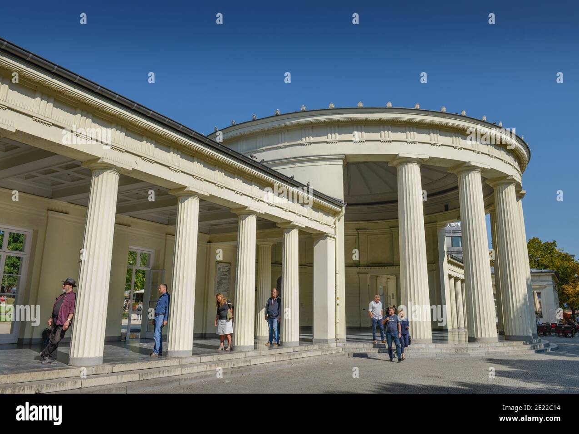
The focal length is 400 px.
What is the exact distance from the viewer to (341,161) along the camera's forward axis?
57.6 feet

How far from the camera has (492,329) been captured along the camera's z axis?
1599 centimetres

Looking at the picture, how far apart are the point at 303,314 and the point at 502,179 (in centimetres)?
1445

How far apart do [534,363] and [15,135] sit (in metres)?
14.8

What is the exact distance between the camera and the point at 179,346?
369 inches

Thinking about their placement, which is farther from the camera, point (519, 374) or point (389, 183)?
point (389, 183)

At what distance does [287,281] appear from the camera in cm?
1376

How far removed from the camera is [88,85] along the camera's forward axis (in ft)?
24.9

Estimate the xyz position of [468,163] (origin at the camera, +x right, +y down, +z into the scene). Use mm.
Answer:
(7769, -2306, 17557)

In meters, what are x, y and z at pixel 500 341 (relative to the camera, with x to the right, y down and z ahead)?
(8.84, 5.23, 16.97)

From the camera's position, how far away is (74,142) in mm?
7483

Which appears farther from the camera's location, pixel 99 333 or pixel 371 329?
pixel 371 329

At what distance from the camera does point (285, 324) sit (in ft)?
43.8

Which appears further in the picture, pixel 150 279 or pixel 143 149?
pixel 150 279

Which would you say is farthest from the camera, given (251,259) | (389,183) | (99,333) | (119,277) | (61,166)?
(389,183)

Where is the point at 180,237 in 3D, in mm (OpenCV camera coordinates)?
(-2661, 499, 9882)

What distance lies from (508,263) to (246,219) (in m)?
13.3

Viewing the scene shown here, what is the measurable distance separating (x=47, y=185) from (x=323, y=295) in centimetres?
986

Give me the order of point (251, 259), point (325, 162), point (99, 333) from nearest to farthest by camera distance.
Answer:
point (99, 333), point (251, 259), point (325, 162)

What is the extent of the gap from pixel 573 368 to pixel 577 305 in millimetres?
48654

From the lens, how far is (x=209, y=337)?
1654 centimetres

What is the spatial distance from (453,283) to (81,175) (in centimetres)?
2954

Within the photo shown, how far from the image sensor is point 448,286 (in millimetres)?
26989
